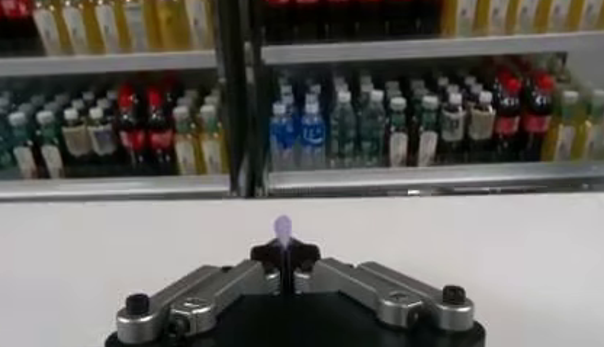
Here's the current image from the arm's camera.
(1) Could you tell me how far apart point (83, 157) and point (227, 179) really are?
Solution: About 0.40 m, straight-line.
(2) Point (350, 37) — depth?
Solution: Looks like 1.16 m.
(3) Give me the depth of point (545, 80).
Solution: The depth is 1.22 m.
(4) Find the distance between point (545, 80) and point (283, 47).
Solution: That's roughly 0.67 m.
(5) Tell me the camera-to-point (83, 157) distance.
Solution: It's about 1.29 m away.
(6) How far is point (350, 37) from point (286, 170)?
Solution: My estimate is 0.38 m.
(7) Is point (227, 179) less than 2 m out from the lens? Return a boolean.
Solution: true
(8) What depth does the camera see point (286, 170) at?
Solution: The camera is 1.28 m from point (286, 170).
